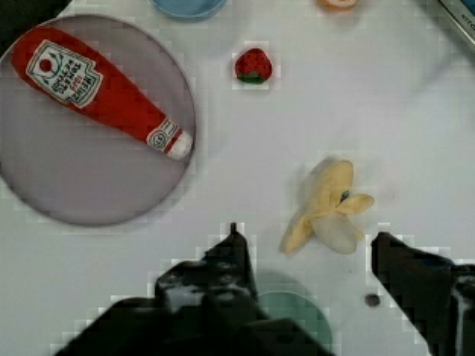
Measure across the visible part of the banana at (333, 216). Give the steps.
Real size ~ 7.1 cm
Endpoints: (308, 202), (358, 230)
Size in the image = sqrt((358 - 308)**2 + (230 - 202)**2) = 57 px
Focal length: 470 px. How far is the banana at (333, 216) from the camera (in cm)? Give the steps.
Depth = focal length * real size / size in the image = 470 * 7.1 / 57 = 58.5 cm
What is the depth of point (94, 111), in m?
0.527
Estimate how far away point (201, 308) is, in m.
0.106
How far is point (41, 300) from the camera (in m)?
0.570
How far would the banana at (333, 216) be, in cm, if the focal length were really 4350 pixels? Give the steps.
Depth = focal length * real size / size in the image = 4350 * 7.1 / 57 = 541.8 cm
